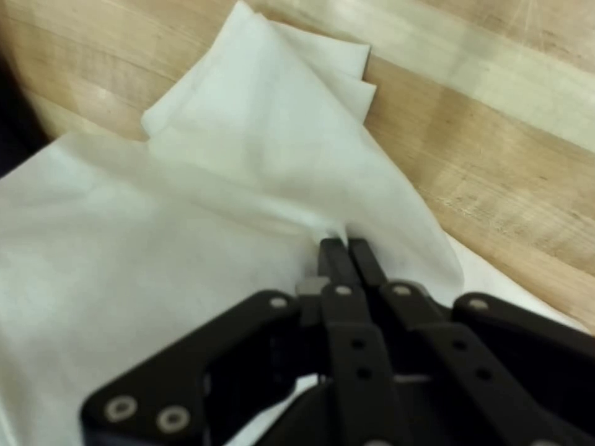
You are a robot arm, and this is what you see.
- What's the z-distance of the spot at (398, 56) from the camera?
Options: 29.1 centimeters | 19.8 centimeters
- 19.8 centimeters
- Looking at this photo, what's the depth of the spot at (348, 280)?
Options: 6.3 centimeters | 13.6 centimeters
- 13.6 centimeters
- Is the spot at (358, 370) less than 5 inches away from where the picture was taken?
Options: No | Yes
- Yes
